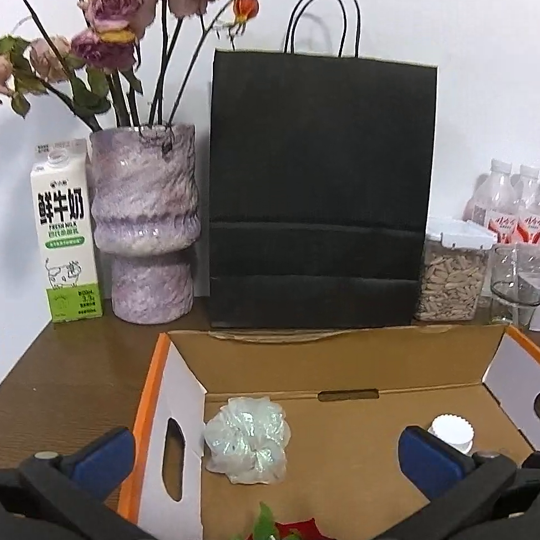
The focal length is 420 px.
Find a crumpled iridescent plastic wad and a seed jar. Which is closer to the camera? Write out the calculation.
Crumpled iridescent plastic wad: at (248, 441), depth ≈ 26.7 cm
Seed jar: at (452, 273), depth ≈ 49.4 cm
Comparison: 26.7 < 49.4
Closer: crumpled iridescent plastic wad
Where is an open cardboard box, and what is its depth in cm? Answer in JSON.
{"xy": [349, 370], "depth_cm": 37.0}
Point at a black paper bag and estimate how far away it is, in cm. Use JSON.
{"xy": [319, 190], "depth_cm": 44.3}
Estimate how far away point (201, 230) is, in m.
0.52
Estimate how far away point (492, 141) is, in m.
0.51
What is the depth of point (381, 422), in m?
0.34
